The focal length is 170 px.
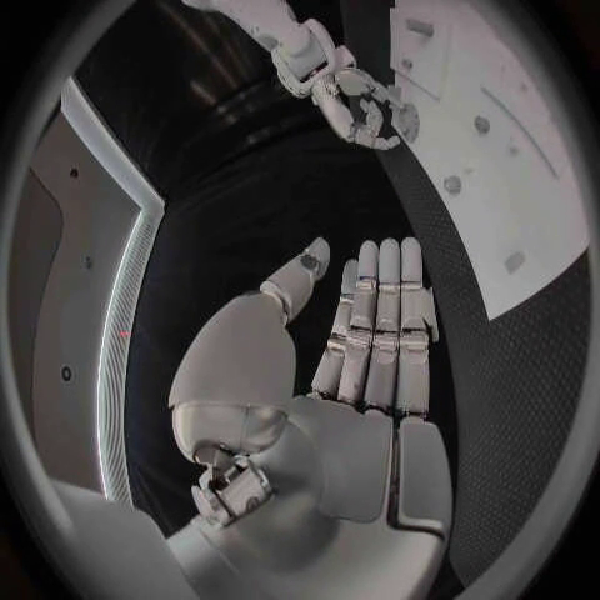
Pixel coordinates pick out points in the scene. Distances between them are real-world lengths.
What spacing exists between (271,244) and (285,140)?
0.828m

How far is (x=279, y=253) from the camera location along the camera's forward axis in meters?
0.815

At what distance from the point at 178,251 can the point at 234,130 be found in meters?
0.910

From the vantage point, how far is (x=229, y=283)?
0.880 meters

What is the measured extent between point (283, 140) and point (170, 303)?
1.318 m

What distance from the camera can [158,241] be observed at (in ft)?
4.514

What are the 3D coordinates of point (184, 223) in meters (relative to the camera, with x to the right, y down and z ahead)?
(-1.084, -0.574, 1.271)

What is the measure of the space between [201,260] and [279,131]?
3.199 ft

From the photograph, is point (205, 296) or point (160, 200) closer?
point (205, 296)

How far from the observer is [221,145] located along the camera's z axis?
111.9 cm

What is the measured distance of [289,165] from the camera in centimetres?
99.8

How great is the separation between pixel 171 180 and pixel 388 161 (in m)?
2.009

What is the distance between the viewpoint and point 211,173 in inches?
52.68

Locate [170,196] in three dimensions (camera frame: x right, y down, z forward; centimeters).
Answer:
(-154.4, -97.8, 148.4)

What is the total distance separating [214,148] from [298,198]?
0.982 metres

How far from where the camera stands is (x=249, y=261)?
0.874m

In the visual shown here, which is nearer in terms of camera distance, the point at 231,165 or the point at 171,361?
the point at 171,361

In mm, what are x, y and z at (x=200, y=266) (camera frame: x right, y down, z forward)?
(-684, -186, 1009)

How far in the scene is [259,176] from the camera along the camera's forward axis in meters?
1.067

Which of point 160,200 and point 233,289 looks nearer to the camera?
point 233,289

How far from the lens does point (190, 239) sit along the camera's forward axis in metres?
1.151
